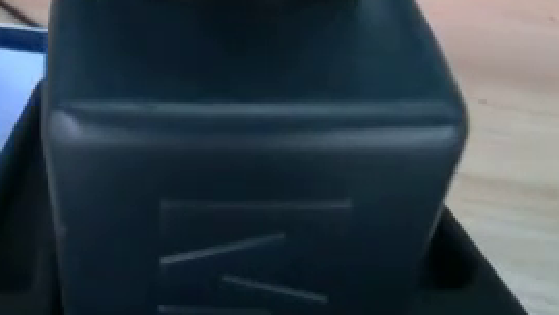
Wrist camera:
estimated 3D distance, pixel column 179, row 15 to the black bottle located at column 241, row 135 ... 15 millimeters
depth reading for the black bottle located at column 241, row 135 ... 58 millimeters
pixel column 96, row 311 observed depth ... 69 millimeters
sensor-to-pixel column 179, row 15 distance ... 66 millimeters
pixel column 317, row 86 to pixel column 38, row 282 straight line ... 41 millimeters
